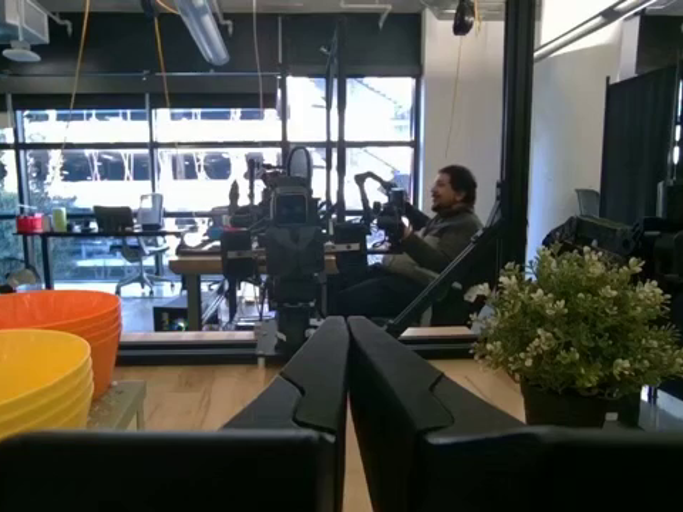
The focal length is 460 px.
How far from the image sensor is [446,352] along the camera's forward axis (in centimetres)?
79.7

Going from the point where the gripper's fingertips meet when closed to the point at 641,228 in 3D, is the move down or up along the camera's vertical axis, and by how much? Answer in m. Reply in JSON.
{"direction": "up", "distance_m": 0.048}

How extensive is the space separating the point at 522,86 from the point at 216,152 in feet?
12.051

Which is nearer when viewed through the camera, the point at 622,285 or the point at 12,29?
the point at 622,285

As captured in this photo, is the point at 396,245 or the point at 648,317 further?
the point at 396,245

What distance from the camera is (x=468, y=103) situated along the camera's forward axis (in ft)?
13.485

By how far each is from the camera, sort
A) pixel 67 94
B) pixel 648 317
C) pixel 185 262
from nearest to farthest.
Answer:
pixel 648 317 → pixel 185 262 → pixel 67 94

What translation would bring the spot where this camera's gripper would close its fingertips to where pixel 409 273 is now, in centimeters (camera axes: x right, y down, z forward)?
(32.3, 6.7, 217.4)

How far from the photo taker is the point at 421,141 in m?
4.106

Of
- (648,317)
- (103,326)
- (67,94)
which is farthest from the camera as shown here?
(67,94)

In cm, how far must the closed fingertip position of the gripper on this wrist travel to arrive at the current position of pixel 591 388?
40.2

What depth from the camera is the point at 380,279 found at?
7.696ft

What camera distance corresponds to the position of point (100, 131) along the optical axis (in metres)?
3.975

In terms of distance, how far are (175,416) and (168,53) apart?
13.677 feet

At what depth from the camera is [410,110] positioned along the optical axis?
417.1 cm

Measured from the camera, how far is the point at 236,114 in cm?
408.8

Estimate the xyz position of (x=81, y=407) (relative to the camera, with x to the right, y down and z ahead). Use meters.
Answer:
(-0.114, 0.066, 0.192)

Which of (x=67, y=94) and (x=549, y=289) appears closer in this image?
(x=549, y=289)

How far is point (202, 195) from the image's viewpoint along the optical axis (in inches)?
160.88

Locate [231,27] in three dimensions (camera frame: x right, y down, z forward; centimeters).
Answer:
(-97.5, -201.0, 399.1)

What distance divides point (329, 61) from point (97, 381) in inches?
161.98

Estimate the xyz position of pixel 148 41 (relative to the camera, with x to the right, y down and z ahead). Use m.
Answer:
(-1.713, -1.902, 3.961)

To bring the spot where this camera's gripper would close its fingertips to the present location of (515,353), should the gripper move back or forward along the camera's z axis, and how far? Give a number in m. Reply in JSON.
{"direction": "forward", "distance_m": 0.349}

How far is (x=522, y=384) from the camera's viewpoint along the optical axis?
489 millimetres

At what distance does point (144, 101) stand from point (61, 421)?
14.451ft

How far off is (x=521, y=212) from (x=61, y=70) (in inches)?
175.60

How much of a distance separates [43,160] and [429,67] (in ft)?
11.542
